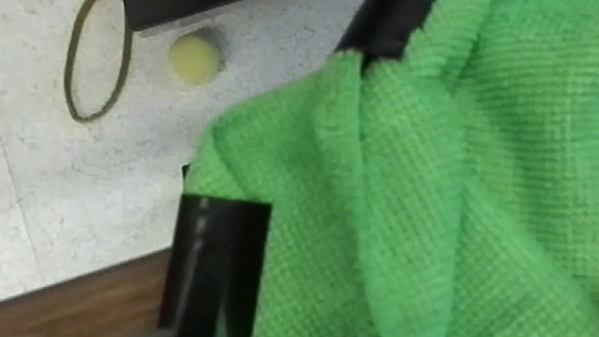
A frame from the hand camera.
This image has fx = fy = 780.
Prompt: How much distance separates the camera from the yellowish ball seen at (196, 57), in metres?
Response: It's 0.846 metres away.

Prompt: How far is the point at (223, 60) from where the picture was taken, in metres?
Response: 0.854 metres from the camera.

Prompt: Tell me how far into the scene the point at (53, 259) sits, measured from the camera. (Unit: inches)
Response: Around 34.8 inches.

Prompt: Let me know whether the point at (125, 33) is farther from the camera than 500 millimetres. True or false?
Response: True.

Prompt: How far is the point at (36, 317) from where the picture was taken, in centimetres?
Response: Approximately 18.0 centimetres.

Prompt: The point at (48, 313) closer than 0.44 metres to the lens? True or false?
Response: True.

